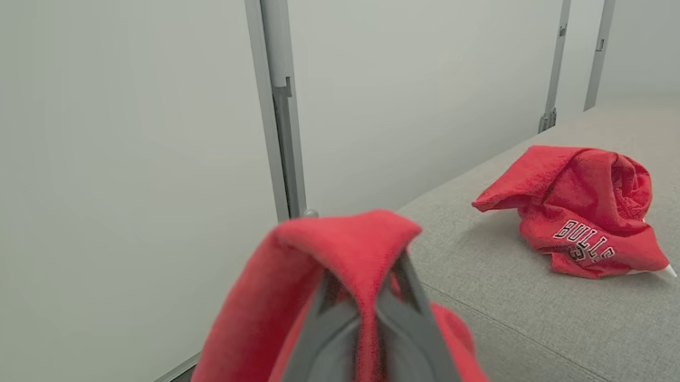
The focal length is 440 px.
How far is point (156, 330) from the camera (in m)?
0.686
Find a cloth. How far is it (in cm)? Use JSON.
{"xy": [579, 191], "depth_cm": 47.1}
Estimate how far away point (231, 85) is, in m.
0.658
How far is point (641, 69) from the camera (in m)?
1.303
